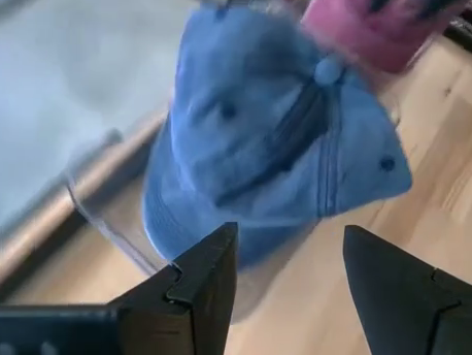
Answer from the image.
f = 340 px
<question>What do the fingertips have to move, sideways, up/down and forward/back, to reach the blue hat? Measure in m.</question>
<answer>The fingertips will meet the blue hat after a gripper-frame move of 0.004 meters left, 0.001 meters up and 0.112 meters forward.</answer>
